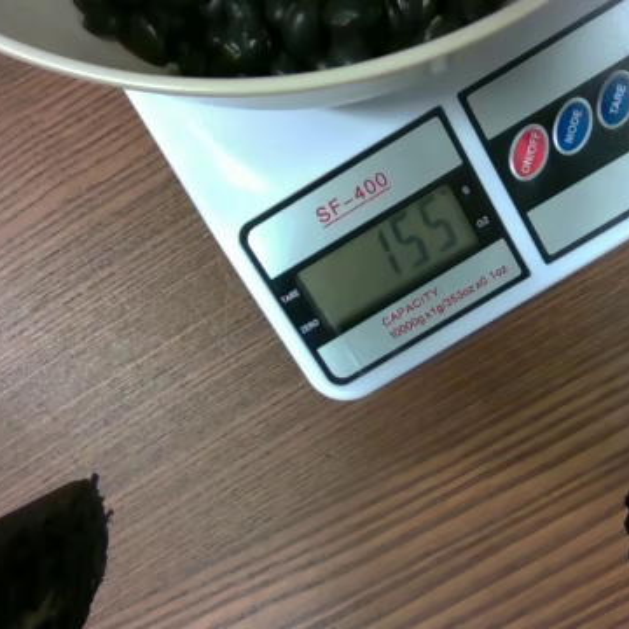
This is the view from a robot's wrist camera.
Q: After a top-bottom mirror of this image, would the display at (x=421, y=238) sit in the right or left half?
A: right
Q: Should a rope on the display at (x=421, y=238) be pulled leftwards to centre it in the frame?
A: yes
